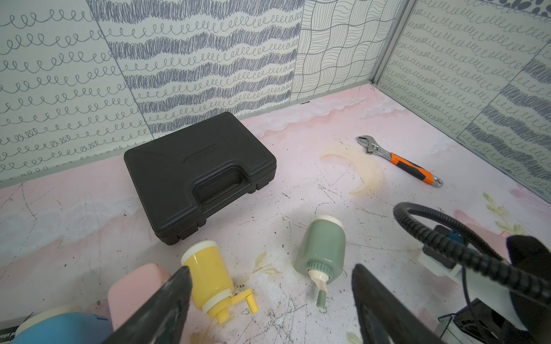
- For a two-finger grasp, how wide is the black case? [centimeters]
- To fit around the black case, the fingers should spread 22.8 centimeters.
- Camera-to-pale yellow moon range? [centimeters]
- The camera's distance to the pale yellow moon comes out to 45.4 centimeters.
- What's the distance between the pale yellow moon located at (374, 171) and the black case located at (200, 175)? [centimeters]
- Between the pale yellow moon and the black case, the distance is 38.5 centimeters.
- Find the distance between the black case and the camera. [centimeters]
- Along the camera's viewing axis, the black case is 33.4 centimeters out.
